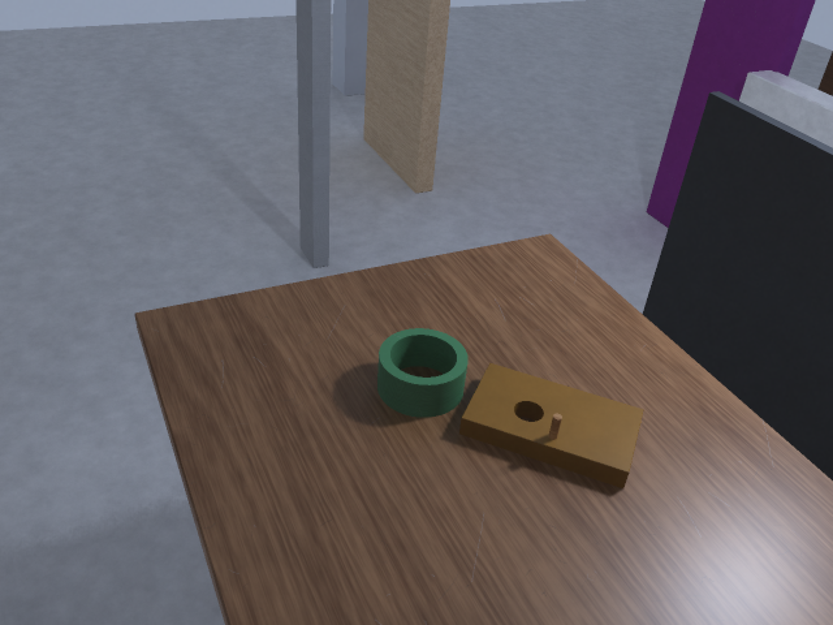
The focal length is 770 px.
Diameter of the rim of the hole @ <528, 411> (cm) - 3 cm
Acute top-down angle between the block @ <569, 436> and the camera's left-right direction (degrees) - 22 degrees
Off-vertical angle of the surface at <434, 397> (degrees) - 0 degrees
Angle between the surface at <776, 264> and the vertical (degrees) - 0 degrees
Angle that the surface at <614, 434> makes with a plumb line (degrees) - 90 degrees
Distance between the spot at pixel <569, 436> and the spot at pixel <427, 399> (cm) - 16 cm
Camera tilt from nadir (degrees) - 54 degrees
